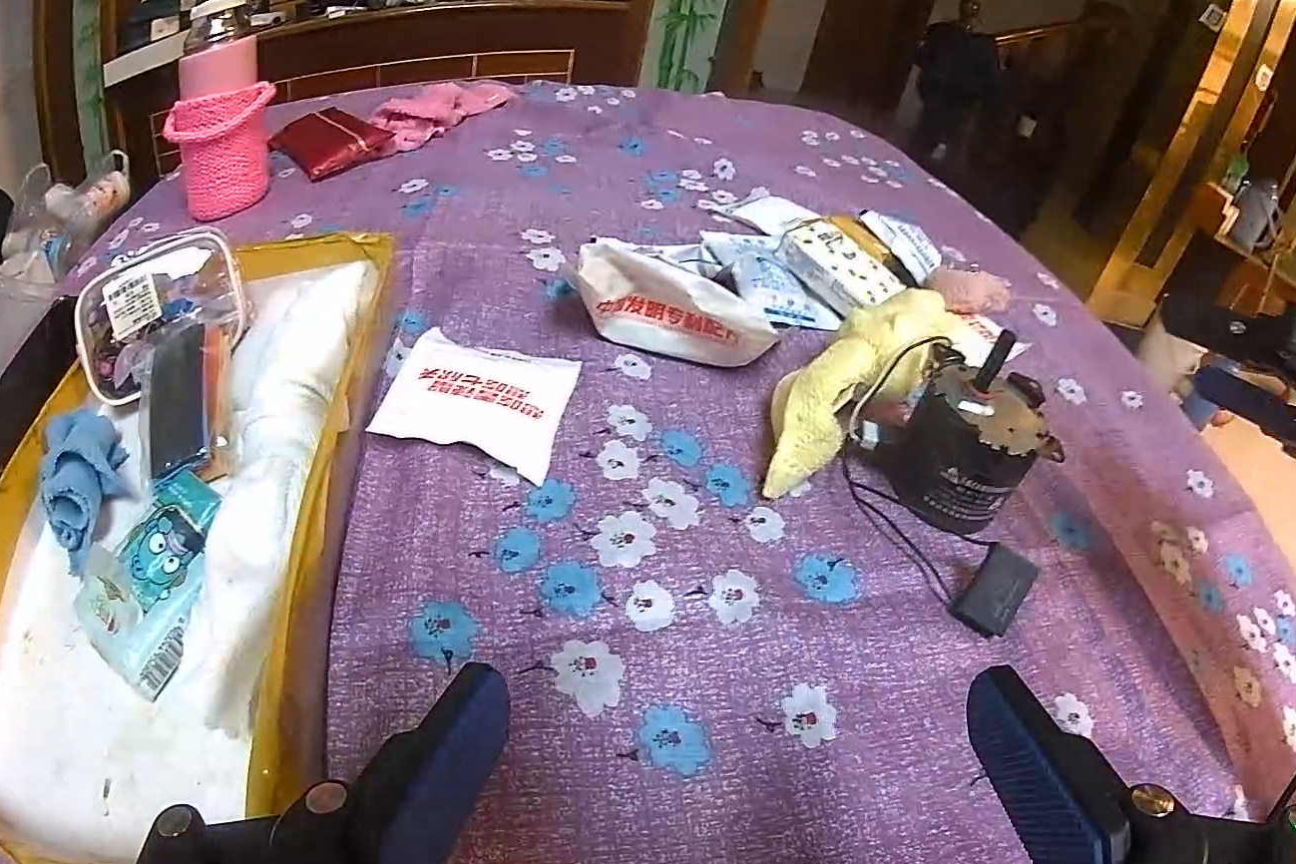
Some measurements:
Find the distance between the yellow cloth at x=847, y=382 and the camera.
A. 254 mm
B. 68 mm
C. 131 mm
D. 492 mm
A. 254 mm
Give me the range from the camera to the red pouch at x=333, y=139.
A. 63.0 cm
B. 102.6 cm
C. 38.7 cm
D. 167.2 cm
C. 38.7 cm
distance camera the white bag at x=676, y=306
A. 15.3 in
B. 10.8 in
B. 10.8 in
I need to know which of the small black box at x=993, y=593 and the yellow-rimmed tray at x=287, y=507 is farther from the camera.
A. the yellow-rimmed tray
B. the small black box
B. the small black box
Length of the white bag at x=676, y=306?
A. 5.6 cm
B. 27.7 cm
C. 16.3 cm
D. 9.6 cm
D. 9.6 cm
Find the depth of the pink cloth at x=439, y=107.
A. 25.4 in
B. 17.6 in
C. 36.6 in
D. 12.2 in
B. 17.6 in
